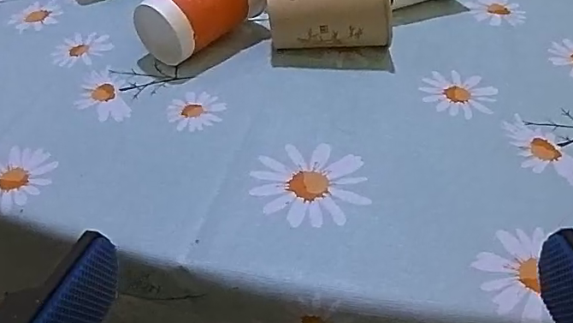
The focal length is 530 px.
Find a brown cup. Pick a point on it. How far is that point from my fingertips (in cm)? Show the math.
Where the fingertips would meet: at (328, 238), depth ≈ 12.9 cm
Brown cup: at (333, 8), depth ≈ 37.2 cm
Forward = object depth - fingertip depth = 37.2 - 12.9 = 24.3 cm
Right of the fingertips ≈ 0.5 cm
Down from the fingertips ≈ -9.7 cm
Total distance = sqrt(forward^2 + right^2 + down^2) = sqrt(24.3^2 + 0.5^2 + (-9.7)^2) = 26.2 cm
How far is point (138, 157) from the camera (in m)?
0.306
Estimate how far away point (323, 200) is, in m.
0.280
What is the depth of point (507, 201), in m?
0.277
